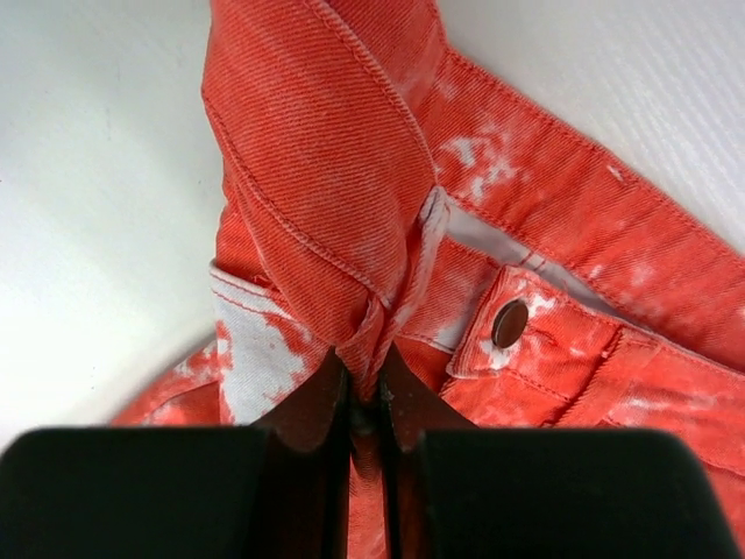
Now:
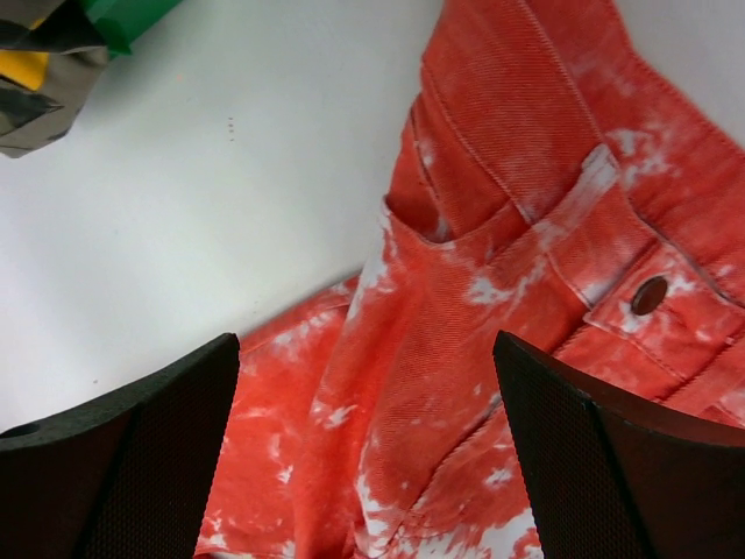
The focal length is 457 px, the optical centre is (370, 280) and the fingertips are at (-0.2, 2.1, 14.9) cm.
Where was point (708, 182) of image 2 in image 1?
[560, 181]
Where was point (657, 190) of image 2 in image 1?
[509, 199]
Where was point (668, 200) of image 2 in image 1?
[524, 208]
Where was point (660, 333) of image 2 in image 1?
[534, 358]
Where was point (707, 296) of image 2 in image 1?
[571, 310]
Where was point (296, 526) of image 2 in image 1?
out of view
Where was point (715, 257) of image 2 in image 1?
[584, 259]
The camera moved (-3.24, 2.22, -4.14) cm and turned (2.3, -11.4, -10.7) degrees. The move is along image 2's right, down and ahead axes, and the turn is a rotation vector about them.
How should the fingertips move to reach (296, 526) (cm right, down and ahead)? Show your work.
Same point in image 1: out of view, so can't triangulate
Depth ≈ 27.0 cm
Right of the camera ≈ -4.4 cm
Down from the camera ≈ 14.7 cm
Offset = (right, down, depth) - fingertips = (-4.4, 14.7, 27.0) - (-0.2, 2.1, 14.9) = (-4.2, 12.6, 12.1) cm
Between the fingers? no
